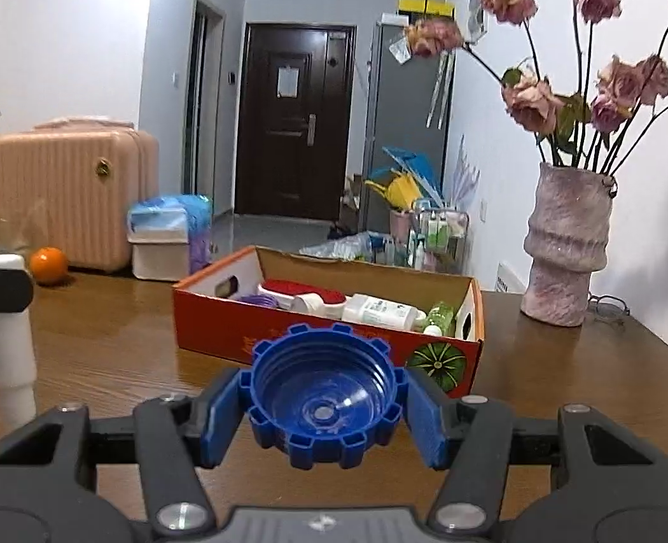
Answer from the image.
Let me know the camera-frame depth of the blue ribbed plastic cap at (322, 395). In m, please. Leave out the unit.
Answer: 0.14
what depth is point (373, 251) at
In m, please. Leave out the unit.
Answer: 3.01
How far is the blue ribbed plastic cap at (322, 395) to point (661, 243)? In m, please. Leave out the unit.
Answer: 0.78
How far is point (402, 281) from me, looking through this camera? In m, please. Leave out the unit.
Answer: 0.66
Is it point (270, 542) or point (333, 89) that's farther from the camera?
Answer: point (333, 89)
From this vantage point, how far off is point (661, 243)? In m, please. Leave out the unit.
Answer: 0.67
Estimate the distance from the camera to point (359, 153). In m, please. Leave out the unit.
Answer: 4.87
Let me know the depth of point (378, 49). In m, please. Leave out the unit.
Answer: 2.97
